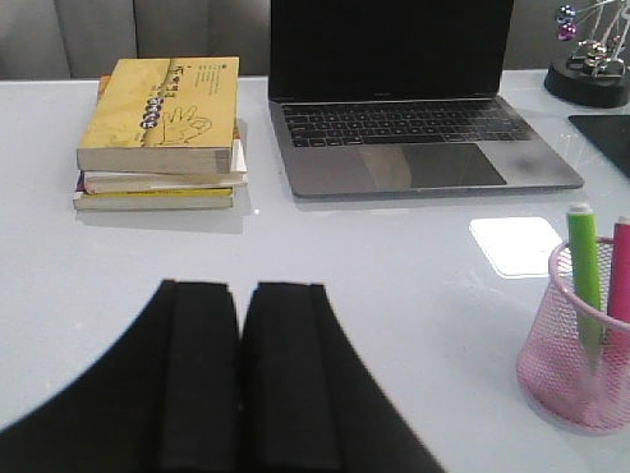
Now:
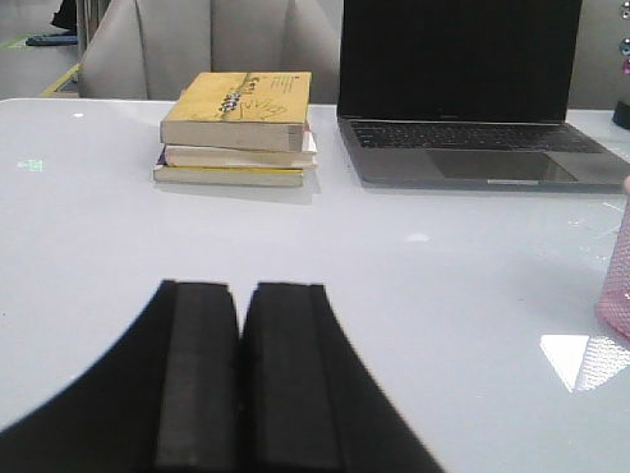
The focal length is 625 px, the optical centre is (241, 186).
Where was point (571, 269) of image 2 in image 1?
[497, 307]
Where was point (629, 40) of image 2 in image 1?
[564, 8]
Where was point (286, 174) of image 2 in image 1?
[215, 195]
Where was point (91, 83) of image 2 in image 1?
[1, 51]
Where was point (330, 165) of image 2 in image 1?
[261, 169]
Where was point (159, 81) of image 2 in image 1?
[78, 41]
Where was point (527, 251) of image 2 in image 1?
[455, 285]
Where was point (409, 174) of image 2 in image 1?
[342, 184]
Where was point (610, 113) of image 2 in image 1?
[543, 73]
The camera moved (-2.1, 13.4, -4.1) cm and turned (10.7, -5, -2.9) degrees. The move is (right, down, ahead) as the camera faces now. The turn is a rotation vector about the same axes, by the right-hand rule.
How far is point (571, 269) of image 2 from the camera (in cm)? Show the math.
Same point in image 1: (497, 307)
Lens distortion: small
Without the rotation = (497, 307) rotated by (-10.7, 5, 2.9) degrees = (571, 458)
Parallax in y = 458 - 269 = 189 px
Pixels from centre = 458 - 186 = 272 px
Depth = (focal length * move down - pixels from centre * move ahead) / parallax = (625 * 13.4 - 272 * (-4.1)) / 189 = (8375 - (-1115.2)) / 189 = 9490.2 / 189 = 50.2 cm
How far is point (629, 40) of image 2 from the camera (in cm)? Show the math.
Same point in image 1: (564, 8)
Lens distortion: small
Without the rotation = (564, 8) rotated by (-10.7, 5, 2.9) degrees = (630, 141)
Parallax in y = 141 - 40 = 101 px
Pixels from centre = 141 - 186 = -45 px
Depth = (focal length * move down - pixels from centre * move ahead) / parallax = (625 * 13.4 - (-45) * (-4.1)) / 101 = (8375 - 184.5) / 101 = 8190.5 / 101 = 81.1 cm
